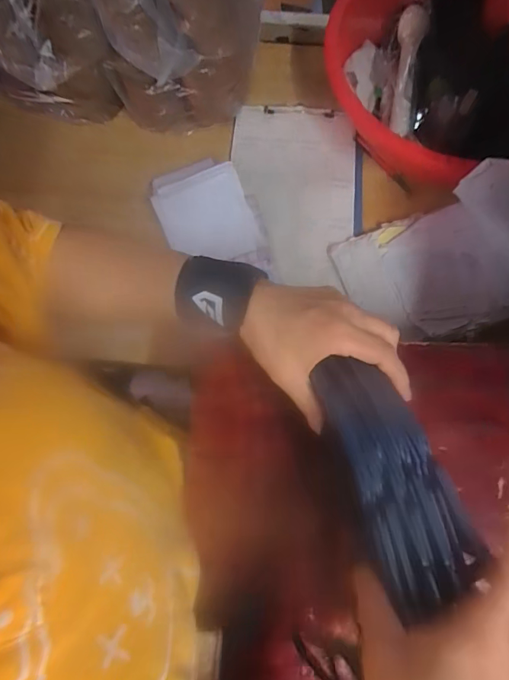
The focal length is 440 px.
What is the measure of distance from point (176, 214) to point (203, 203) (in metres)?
0.041

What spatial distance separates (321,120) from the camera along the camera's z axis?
2.346 ft

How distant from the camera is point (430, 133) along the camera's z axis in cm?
64.8

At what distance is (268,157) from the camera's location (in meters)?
0.699

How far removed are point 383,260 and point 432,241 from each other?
0.247ft

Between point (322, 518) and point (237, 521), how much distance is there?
0.070 metres

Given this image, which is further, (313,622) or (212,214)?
(212,214)

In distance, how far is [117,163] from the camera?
0.737 metres

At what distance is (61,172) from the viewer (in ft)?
2.507

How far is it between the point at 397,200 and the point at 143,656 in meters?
0.644

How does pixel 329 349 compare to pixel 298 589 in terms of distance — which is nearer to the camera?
pixel 329 349

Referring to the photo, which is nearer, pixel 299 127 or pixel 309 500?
pixel 309 500

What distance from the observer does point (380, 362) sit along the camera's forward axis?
28.5 centimetres

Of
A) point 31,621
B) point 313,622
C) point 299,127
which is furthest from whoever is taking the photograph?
point 299,127

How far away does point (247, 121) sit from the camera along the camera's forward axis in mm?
708

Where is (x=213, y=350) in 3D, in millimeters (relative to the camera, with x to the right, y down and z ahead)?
(-33, 9, 368)

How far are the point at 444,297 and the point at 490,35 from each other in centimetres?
42.5

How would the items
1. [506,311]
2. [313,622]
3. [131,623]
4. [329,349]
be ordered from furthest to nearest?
[506,311]
[313,622]
[329,349]
[131,623]

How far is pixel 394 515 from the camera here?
0.246 metres

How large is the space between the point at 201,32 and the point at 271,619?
671 mm

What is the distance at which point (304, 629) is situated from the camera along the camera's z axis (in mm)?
328

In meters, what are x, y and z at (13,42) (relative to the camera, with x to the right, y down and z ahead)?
(-0.318, -0.397, 0.598)

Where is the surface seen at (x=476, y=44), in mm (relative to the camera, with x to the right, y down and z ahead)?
(340, -451, 628)
